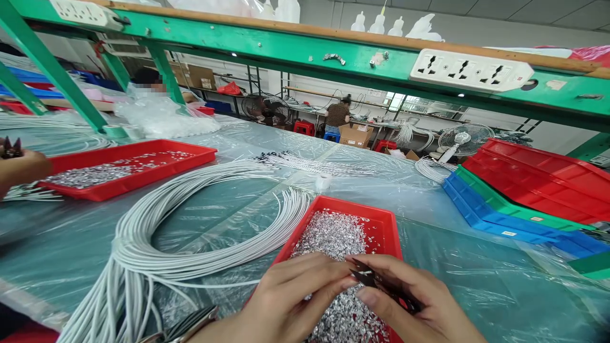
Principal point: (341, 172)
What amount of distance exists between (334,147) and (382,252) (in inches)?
35.04

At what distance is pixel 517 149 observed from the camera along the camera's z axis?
1.664 ft

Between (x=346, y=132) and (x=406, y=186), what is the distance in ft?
3.66

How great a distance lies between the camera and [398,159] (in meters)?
1.06

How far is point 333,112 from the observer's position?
2.43m

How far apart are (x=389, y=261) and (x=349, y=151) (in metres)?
0.97

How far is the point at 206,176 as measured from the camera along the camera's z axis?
20.09 inches

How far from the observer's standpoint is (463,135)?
1.44 metres

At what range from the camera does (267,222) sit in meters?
0.41

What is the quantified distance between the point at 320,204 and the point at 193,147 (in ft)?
2.24

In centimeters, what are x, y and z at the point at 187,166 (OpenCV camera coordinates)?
(-57.1, -2.9, 55.3)

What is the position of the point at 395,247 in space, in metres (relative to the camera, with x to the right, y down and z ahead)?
(0.125, 0.230, 0.344)

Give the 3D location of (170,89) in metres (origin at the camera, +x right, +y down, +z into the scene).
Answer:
(-0.862, -0.558, 0.752)

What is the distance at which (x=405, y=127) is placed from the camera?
2.50 meters

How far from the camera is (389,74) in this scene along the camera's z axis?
29.2 centimetres

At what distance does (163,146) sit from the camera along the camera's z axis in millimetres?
654

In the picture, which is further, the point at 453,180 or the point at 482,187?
the point at 453,180

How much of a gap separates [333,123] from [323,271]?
265.3 centimetres

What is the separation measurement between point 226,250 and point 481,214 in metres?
0.73
